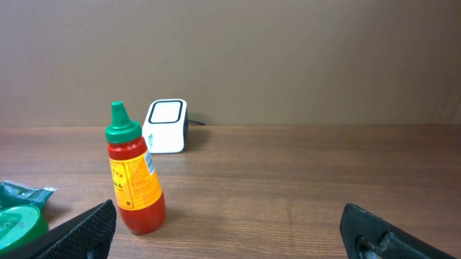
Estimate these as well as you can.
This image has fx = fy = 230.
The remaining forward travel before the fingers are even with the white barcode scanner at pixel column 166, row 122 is 40.1 cm.
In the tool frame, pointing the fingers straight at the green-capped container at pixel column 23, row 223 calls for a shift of 21.0 cm to the left and 11.6 cm down.
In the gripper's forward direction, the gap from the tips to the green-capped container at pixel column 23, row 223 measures 10.2 cm.
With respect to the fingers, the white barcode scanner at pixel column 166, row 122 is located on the left.
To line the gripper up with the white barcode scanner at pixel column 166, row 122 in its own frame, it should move 14.0 cm to the left and 13.0 cm down.
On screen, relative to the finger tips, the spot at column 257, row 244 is lower.
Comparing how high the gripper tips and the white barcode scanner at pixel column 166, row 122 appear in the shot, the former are lower.
